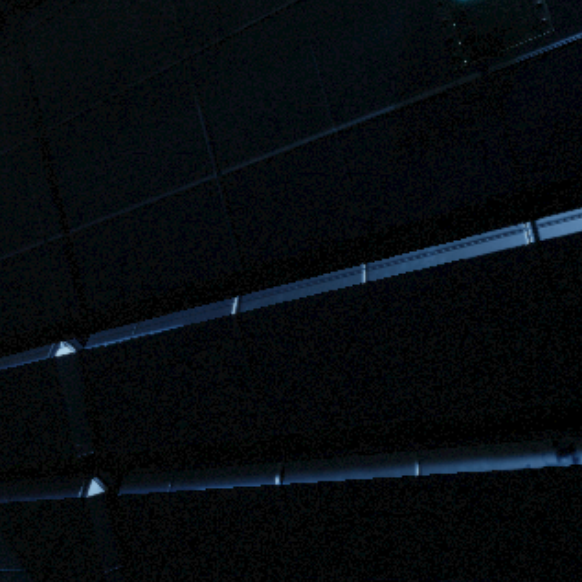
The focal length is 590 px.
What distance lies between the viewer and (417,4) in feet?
9.49

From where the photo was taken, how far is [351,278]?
3.00m

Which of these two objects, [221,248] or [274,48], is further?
[221,248]

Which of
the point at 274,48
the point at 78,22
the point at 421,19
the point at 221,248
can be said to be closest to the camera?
the point at 421,19

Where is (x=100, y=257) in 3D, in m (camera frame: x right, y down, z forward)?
(-1.30, -0.23, 3.85)

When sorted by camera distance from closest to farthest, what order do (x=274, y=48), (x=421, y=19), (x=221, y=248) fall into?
(x=421, y=19), (x=274, y=48), (x=221, y=248)

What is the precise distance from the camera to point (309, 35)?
123 inches

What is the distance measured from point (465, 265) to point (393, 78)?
1013mm

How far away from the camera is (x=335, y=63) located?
3081mm

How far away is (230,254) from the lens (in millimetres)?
3456

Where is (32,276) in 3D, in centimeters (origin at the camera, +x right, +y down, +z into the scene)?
(-191, -11, 412)

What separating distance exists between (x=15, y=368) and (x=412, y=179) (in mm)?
2945

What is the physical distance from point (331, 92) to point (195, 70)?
0.88 meters

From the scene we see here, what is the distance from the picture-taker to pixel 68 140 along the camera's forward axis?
3847 millimetres

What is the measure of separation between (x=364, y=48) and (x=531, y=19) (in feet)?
2.49

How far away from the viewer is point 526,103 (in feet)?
9.11

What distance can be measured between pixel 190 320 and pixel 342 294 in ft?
3.10

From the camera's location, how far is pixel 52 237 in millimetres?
4002

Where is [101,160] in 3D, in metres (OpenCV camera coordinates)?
(-1.27, -0.88, 3.75)

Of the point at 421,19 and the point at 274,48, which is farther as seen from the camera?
the point at 274,48

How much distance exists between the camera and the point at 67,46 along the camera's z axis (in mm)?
3763

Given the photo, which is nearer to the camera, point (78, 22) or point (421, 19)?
point (421, 19)

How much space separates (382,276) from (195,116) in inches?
59.1
